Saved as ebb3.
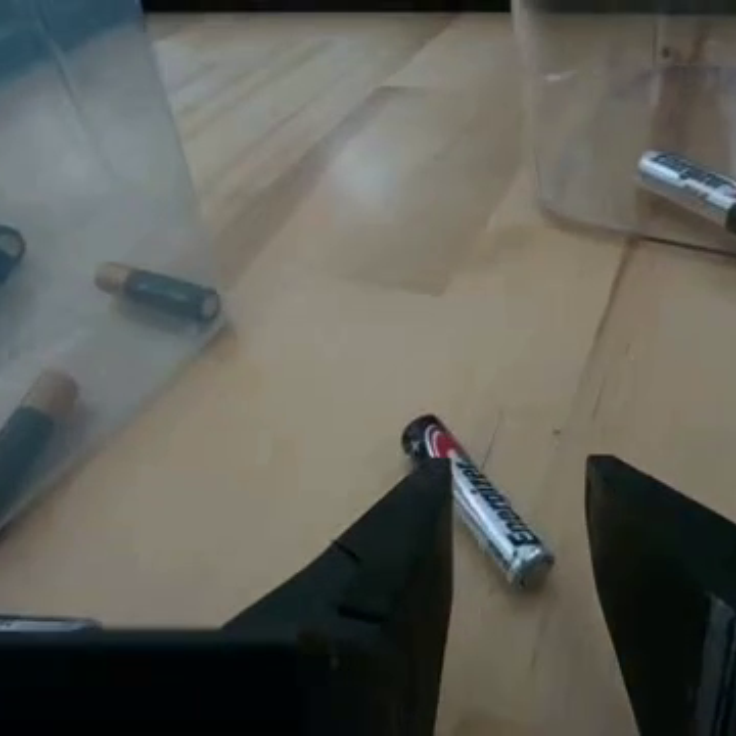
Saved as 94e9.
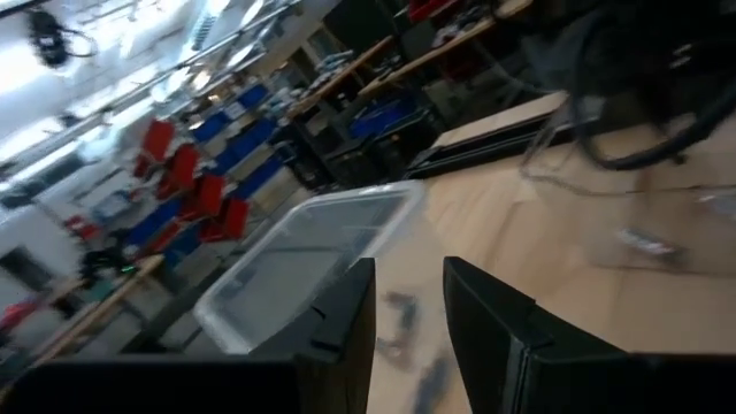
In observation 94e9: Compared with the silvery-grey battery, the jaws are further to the left in the image.
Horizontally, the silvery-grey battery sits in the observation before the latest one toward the right.
